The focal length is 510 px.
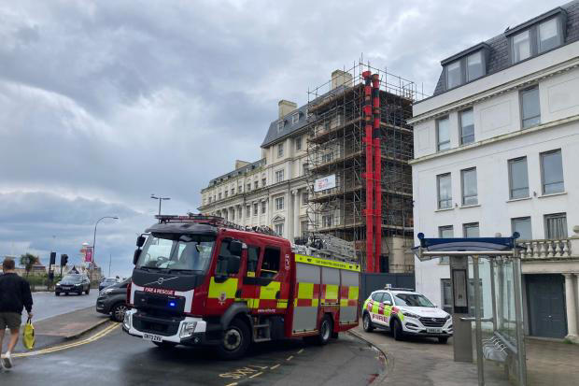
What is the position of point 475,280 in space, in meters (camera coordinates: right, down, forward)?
(3.17, 1.49, 8.73)

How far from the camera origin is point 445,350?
15.5m

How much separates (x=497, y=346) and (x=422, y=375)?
1.83 meters

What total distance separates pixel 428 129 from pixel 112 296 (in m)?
19.8

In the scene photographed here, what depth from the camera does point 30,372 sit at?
8.91 m

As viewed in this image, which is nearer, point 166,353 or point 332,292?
point 166,353

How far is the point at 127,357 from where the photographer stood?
10.9 m

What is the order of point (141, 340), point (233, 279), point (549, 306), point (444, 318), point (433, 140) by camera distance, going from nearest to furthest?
point (233, 279)
point (141, 340)
point (444, 318)
point (549, 306)
point (433, 140)

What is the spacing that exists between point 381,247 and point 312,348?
1010 inches

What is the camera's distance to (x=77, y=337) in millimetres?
13414

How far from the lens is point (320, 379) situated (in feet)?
32.6

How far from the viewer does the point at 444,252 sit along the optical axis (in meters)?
9.06

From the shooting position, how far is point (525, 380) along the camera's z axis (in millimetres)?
8016

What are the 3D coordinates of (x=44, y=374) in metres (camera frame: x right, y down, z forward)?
(-4.22, 3.12, 8.82)

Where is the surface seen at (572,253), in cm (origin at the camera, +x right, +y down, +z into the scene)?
(1155, 247, 2089)

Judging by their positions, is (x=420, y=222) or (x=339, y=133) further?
(x=339, y=133)

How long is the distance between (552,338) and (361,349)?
36.6 ft

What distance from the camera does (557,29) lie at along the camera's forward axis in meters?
24.1

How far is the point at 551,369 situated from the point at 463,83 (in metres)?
18.7

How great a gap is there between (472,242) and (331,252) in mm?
7328

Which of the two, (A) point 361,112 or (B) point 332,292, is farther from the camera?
(A) point 361,112

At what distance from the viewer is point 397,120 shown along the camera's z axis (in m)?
43.5

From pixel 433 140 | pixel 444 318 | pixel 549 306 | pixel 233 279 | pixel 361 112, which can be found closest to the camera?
pixel 233 279
